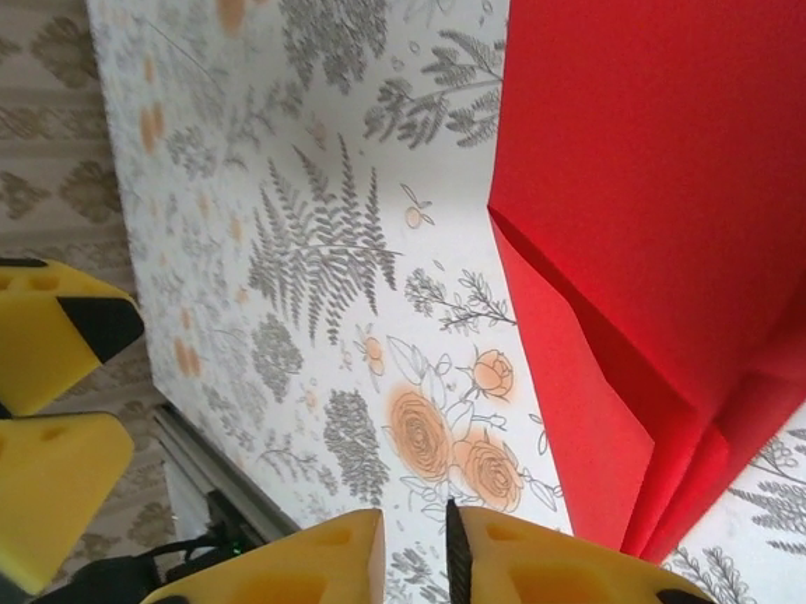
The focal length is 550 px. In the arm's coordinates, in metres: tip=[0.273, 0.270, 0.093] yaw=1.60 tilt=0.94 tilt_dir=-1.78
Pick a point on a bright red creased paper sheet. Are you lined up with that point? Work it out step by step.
Bright red creased paper sheet: pixel (675, 195)
Spot straight below the gripper: (665, 412)
Error right in the image ~ -0.001 m
Error up in the image ~ 0.055 m
Image right, in the arm's axes = (cos(yaw), sin(yaw)) = (cos(1.60), sin(1.60)) = (-0.029, 1.000)
Image up, in the arm's axes = (-sin(yaw), cos(yaw)) = (-1.000, -0.029)
Move = error right * image right + error up * image up = -0.001 * (-0.029, 1.000) + 0.055 * (-1.000, -0.029) = (-0.055, -0.003) m
Goal = tip + move = (0.273, 0.270) + (-0.055, -0.003) = (0.218, 0.267) m
Distance to move = sqrt((-0.055)**2 + (-0.003)**2) = 0.055 m
Lined up (within 0.02 m)? 0.055 >= 0.02, so no
